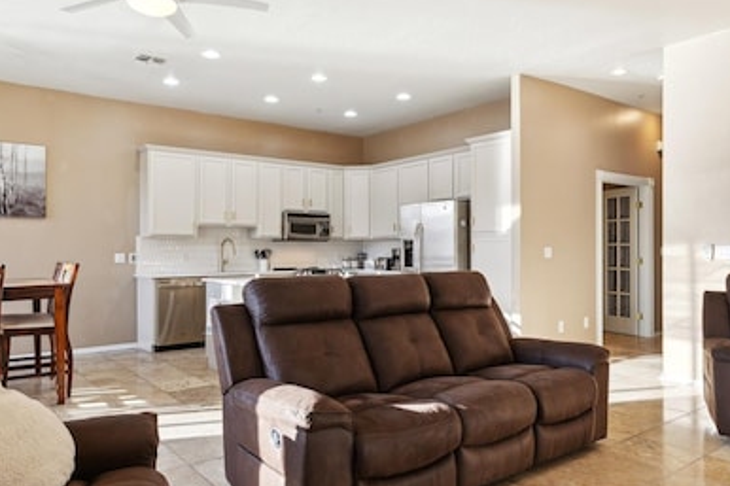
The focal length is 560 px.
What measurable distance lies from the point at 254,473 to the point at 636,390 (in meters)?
3.42

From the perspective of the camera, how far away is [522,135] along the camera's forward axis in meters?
5.43

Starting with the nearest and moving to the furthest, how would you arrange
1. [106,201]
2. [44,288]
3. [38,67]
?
1. [44,288]
2. [38,67]
3. [106,201]

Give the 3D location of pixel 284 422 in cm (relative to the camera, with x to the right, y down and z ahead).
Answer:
(-30, 68, 209)

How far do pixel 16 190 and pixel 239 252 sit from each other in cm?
260

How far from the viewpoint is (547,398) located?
2.82 metres

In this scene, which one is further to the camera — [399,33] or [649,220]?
[649,220]

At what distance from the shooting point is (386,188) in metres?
7.53

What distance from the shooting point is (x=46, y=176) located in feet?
19.0

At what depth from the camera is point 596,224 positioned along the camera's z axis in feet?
20.0

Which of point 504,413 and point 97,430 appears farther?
point 504,413

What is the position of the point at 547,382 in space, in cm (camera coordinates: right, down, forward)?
(94, 72, 287)

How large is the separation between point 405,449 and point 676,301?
3.53 metres

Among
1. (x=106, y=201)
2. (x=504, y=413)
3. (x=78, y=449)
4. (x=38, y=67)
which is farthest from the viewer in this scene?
(x=106, y=201)

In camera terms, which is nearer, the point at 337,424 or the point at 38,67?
the point at 337,424

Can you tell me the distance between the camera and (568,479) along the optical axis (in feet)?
9.18

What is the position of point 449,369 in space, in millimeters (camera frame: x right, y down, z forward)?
(474, 715, 3147)

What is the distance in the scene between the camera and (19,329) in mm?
4195

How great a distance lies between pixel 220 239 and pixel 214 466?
4.42m

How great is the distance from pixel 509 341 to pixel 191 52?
11.8ft

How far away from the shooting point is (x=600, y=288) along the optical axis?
616 centimetres

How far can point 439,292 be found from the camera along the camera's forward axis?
3.41 metres

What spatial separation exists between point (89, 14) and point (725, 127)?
4.93 meters
